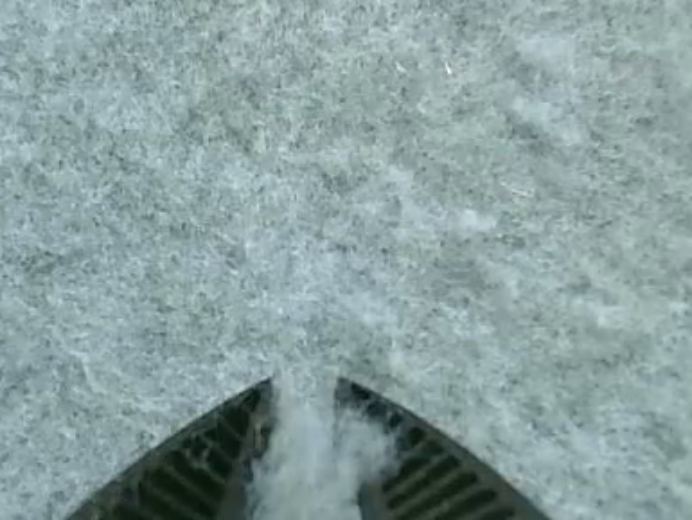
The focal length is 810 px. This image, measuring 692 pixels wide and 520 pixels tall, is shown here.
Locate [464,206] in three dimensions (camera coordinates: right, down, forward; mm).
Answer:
(21, -10, 145)

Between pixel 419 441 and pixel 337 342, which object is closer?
pixel 419 441

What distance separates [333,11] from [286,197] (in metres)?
0.037

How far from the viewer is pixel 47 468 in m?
0.148

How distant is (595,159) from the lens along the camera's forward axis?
0.469ft

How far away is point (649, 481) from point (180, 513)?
0.077m

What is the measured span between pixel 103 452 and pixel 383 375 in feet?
0.175

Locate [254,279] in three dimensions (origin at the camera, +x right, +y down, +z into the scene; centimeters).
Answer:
(-1.7, 0.4, 14.8)

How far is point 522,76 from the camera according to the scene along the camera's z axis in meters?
0.148

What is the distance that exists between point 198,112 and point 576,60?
0.070 meters

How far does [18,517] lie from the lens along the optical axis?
14.7 cm

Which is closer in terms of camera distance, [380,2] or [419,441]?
[419,441]

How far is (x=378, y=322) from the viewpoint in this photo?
0.143 m

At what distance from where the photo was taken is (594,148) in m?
0.143

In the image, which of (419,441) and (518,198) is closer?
(419,441)

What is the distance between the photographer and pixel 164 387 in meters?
0.147

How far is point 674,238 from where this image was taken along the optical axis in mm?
139

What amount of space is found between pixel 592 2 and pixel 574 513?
0.089 metres

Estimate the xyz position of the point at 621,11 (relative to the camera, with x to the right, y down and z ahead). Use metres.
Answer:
(0.049, -0.044, 0.147)

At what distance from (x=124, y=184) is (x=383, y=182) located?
0.050m

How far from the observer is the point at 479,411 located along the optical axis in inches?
5.45
